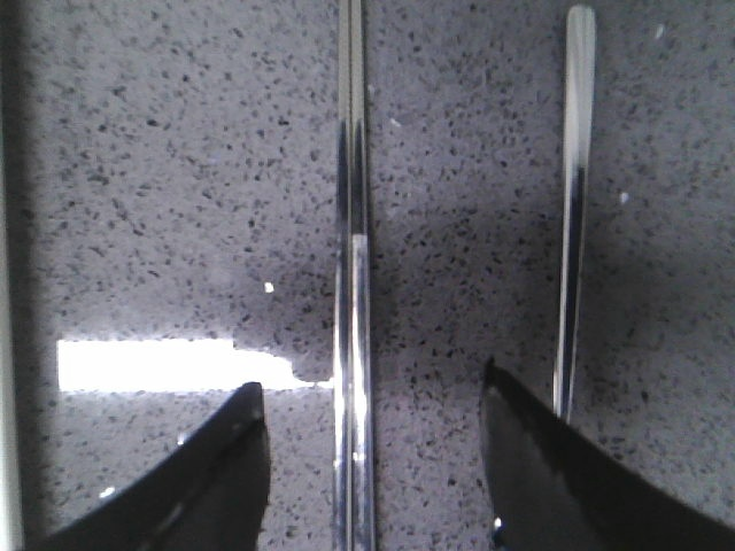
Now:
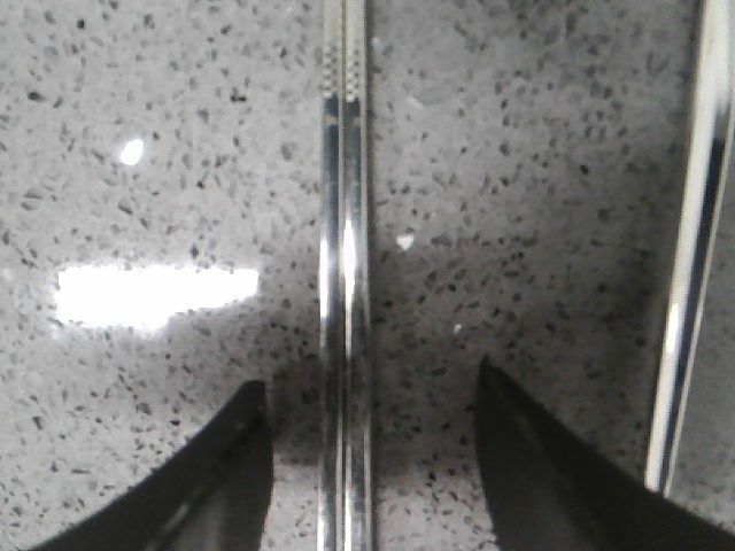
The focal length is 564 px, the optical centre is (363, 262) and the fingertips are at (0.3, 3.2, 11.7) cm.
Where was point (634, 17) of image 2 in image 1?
[526, 71]
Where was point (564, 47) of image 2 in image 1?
[485, 89]
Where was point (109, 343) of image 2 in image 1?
[190, 288]
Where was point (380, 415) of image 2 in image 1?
[376, 335]
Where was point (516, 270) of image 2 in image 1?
[464, 230]
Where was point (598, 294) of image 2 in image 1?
[519, 245]
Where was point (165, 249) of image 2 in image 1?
[232, 221]
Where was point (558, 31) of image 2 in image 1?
[481, 79]
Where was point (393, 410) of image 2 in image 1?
[386, 332]
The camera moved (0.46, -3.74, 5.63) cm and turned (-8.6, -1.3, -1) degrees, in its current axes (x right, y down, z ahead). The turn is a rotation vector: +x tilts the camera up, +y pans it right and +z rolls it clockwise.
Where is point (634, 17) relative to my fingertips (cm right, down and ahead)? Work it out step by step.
Same point in image 1: (526, 71)
Lens distortion: small
With the camera's turn undone = (526, 71) rotated by (8.6, 1.3, 1) degrees = (556, -28)
Parallax in x = 556 − 634 = -78 px
Pixels from centre = 556 − 363 = 193 px
Depth = (focal length × move right − pixels from centre × move ahead) ÷ parallax = (564 × 0.46 − 193 × 5.63) ÷ (-78) = (259.44 − 1086.59) ÷ (-78) = -827.15 ÷ (-78) = 10.6 cm
Right of the camera = (x − centre x) × depth ÷ focal length = (634 − 363) × 10.6 ÷ 564 = 5.1 cm
Down from the camera = (y − centre y) × depth ÷ focal length = (17 − 262) × 10.6 ÷ 564 = -4.6 cm
Offset = (right, down, depth) − fingertips = (5.1, -4.6, 10.6) − (0.3, 3.2, 11.7) = (4.8, -7.8, -1.1) cm
Is that point where the fingertips would close? no
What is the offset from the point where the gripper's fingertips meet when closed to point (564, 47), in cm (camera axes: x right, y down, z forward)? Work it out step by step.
Same point in image 1: (485, 89)
Lens distortion: small
With the camera's turn undone = (485, 89) rotated by (8.6, 1.3, 1) degrees = (510, -8)
Parallax in y = -8 − 47 = -55 px
Pixels from centre = -8 − 262 = -270 px
Depth = (focal length × move down − pixels from centre × move ahead) ÷ parallax = (564 × (-3.74) − (-270) × 5.63) ÷ (-55) = (-2109.36 − (-1520.1)) ÷ (-55) = -589.26 ÷ (-55) = 10.7 cm
Right of the camera = (x − centre x) × depth ÷ focal length = (564 − 363) × 10.7 ÷ 564 = 3.8 cm
Down from the camera = (y − centre y) × depth ÷ focal length = (47 − 262) × 10.7 ÷ 564 = -4.1 cm
Offset = (right, down, depth) − fingertips = (3.8, -4.1, 10.7) − (0.3, 3.2, 11.7) = (3.5, -7.3, -1.0) cm
Is that point where the fingertips would close? no
